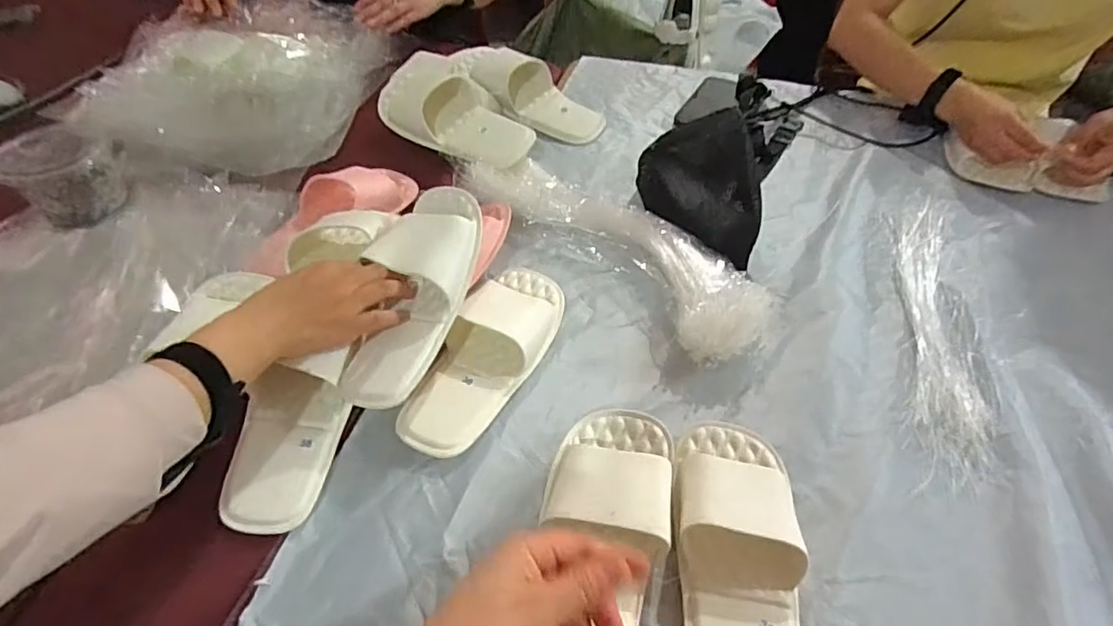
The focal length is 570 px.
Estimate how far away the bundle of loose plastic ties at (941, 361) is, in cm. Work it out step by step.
Edges: (928, 196), (962, 489)
True span ≈ 31.0 cm
Span in pixels = sqrt((962 - 928)^2 + (489 - 196)^2) = 295 px
Depth = focal length * true span / span in pixels = 570 * 31.0 / 295 = 59.9 cm
